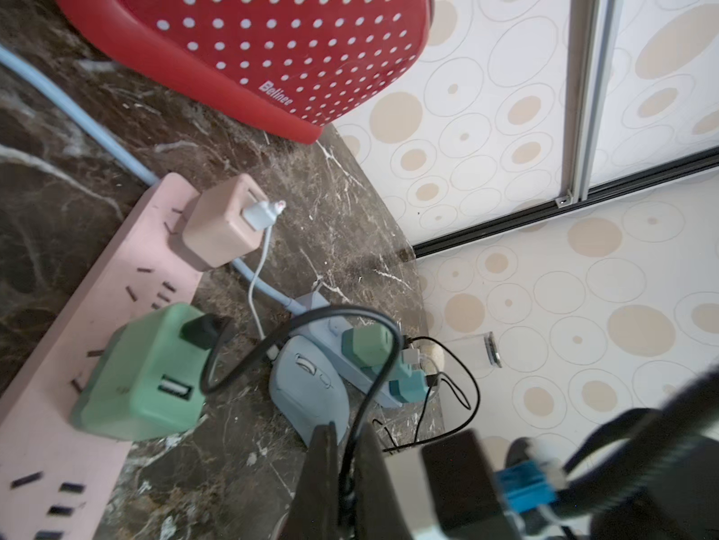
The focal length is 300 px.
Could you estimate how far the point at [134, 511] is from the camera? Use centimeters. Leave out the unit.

14.0

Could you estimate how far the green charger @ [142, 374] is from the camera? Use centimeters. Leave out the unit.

9.4

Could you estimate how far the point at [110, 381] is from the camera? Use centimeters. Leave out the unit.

10.0

